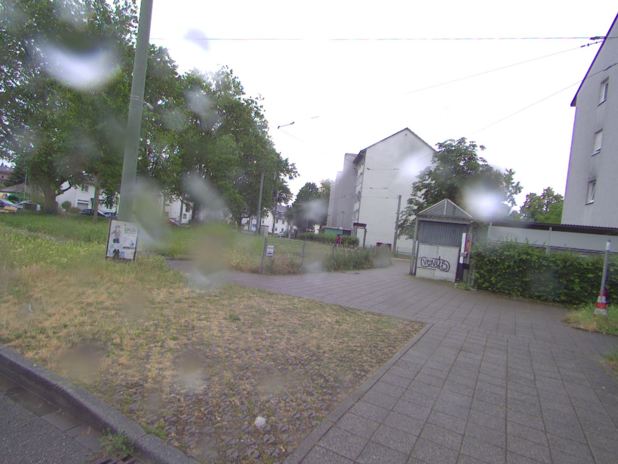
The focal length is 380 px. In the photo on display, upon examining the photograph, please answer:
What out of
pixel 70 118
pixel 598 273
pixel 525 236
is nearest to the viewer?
pixel 598 273

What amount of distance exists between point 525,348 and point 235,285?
5.87m

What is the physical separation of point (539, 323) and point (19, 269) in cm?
1041

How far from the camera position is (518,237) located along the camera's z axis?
13304mm

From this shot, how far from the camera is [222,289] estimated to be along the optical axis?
820 centimetres

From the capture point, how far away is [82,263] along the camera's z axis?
773 centimetres

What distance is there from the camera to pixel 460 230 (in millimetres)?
15839

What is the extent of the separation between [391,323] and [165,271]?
594 centimetres

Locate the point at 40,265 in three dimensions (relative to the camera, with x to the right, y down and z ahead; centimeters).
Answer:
(-516, 61, 707)

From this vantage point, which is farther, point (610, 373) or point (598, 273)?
point (598, 273)

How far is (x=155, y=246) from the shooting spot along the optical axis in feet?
49.2

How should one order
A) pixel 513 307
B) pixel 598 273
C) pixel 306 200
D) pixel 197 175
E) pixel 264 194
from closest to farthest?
pixel 513 307 → pixel 598 273 → pixel 197 175 → pixel 264 194 → pixel 306 200

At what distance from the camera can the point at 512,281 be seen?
12355mm

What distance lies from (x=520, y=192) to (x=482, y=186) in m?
36.4

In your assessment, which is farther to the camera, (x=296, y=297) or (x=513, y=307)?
(x=513, y=307)

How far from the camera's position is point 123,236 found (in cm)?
891

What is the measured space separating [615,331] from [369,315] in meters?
5.03

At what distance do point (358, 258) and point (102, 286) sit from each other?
43.3ft

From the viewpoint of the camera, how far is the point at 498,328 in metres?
7.56

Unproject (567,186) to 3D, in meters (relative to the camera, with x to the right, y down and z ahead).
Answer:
(16.09, -2.70, 24.74)

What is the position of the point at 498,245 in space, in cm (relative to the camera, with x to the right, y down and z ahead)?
(613, 43, 1273)

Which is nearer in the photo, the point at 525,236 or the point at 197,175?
the point at 525,236

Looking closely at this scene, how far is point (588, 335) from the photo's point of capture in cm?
767
